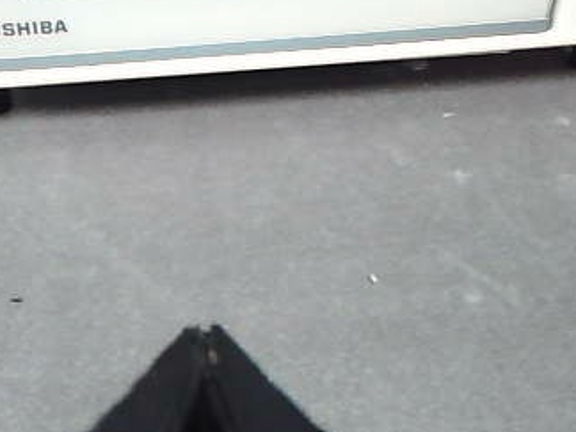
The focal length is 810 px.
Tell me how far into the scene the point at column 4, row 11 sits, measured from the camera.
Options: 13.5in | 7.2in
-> 13.5in
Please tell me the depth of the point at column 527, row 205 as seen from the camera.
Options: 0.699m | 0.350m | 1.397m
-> 0.350m
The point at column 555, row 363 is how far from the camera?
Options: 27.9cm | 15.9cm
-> 27.9cm
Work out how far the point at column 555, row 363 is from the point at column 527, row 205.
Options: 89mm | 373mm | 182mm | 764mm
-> 89mm
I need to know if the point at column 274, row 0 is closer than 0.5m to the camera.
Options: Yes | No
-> Yes
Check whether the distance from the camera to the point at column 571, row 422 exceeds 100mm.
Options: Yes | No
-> Yes
